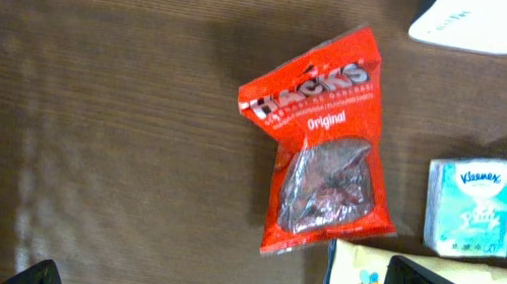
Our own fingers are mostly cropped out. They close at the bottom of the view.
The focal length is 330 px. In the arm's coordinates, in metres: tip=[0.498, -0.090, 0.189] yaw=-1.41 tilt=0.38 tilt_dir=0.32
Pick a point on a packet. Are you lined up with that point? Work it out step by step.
Packet: at (311, 102)
Where the gripper would land: (238, 180)
Error right in the picture ≈ 0.051 m
Error up in the picture ≈ 0.062 m
Picture right, in the arm's axes = (cos(yaw), sin(yaw)) = (cos(-1.41), sin(-1.41)) = (0.160, -0.987)
Picture up, in the arm's axes = (-sin(yaw), cos(yaw)) = (0.987, 0.160)
Move = error right × picture right + error up × picture up = 0.051 × (0.160, -0.987) + 0.062 × (0.987, 0.160) = (0.069, -0.040) m
New position = tip + move = (0.498, -0.090) + (0.069, -0.040) = (0.567, -0.130) m
Distance to move = √(0.069² + (-0.040)²) = 0.080 m
Lined up (within 0.02 m)? 0.080 ≥ 0.02, so no
